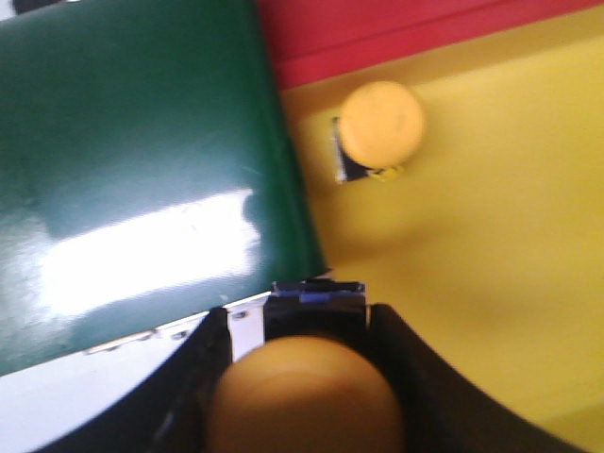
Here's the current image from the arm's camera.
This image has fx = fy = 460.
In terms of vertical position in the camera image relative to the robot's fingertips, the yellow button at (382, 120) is further up.
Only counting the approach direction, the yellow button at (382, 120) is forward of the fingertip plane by 10.6 centimeters.
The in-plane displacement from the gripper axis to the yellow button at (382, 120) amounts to 3.3 centimeters to the right and 3.9 centimeters up.
